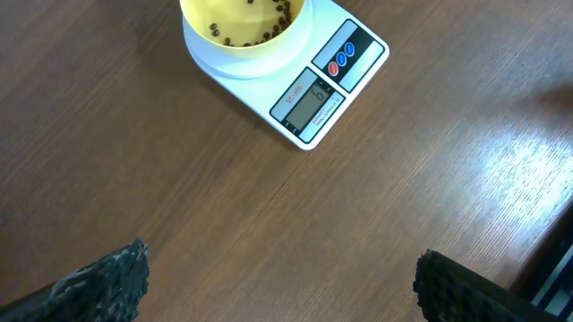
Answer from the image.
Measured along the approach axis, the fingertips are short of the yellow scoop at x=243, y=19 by 273 millimetres.
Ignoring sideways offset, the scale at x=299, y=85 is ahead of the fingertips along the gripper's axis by 250 millimetres.
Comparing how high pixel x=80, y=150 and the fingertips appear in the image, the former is higher.
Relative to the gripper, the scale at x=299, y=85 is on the right.
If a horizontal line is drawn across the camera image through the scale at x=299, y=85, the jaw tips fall below it.
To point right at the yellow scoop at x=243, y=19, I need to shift 46 millimetres left and 73 millimetres up.
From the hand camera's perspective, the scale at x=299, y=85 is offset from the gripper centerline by 7 millimetres up.
